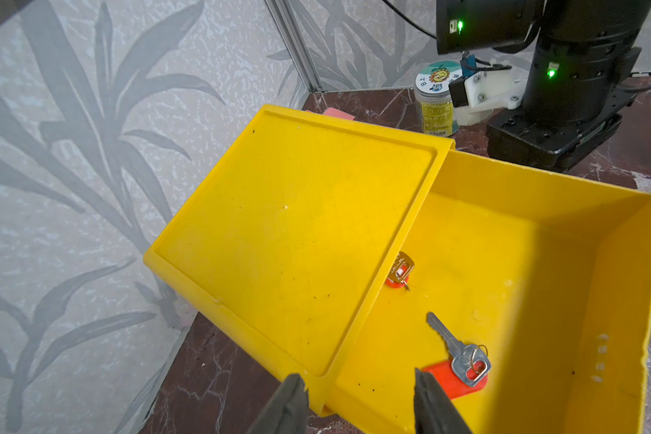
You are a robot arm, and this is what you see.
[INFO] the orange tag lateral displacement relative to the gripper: 0.03 m right
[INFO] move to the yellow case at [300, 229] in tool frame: 0.04 m left, 0.00 m up and 0.12 m forward
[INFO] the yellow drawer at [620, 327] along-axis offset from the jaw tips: 0.05 m
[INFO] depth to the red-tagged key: 0.19 m
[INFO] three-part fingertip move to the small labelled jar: 0.12 m right, 0.08 m up and 0.41 m forward
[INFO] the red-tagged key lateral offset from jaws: 0.07 m right
